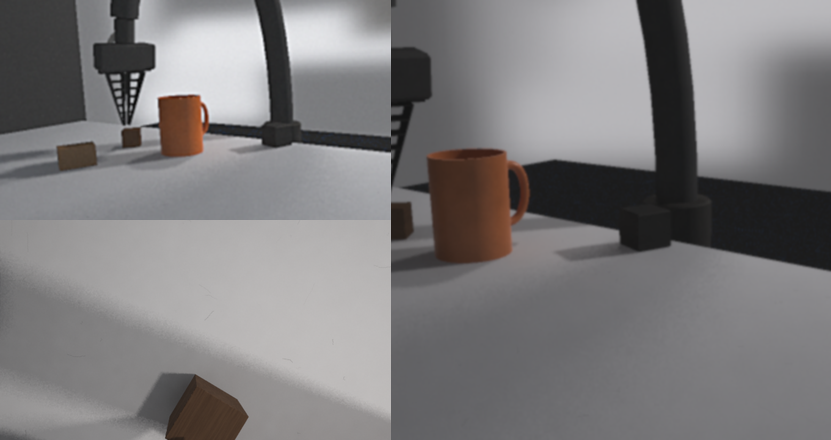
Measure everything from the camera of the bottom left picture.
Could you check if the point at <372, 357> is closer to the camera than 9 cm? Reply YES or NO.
NO
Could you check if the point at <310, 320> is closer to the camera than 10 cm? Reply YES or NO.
NO
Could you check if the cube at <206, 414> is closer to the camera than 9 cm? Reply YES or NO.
NO
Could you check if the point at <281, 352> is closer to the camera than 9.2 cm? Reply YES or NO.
NO
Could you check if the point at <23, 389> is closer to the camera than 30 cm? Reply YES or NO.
YES
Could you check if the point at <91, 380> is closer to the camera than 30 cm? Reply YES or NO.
YES
